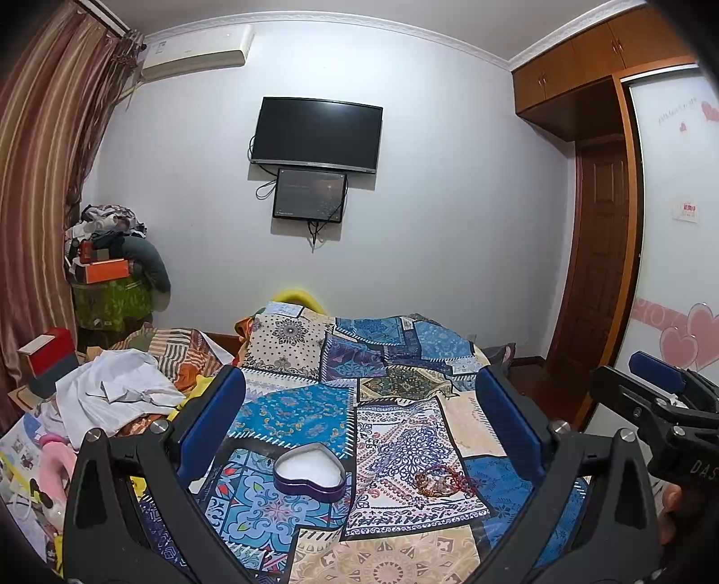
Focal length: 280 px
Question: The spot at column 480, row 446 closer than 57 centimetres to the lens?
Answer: yes

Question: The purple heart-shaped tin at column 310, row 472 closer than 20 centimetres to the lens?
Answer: no

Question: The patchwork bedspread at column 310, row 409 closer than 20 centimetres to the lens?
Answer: no

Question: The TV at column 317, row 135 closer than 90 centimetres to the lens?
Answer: no

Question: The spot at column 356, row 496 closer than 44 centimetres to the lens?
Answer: yes

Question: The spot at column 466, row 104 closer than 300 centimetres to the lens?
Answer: yes

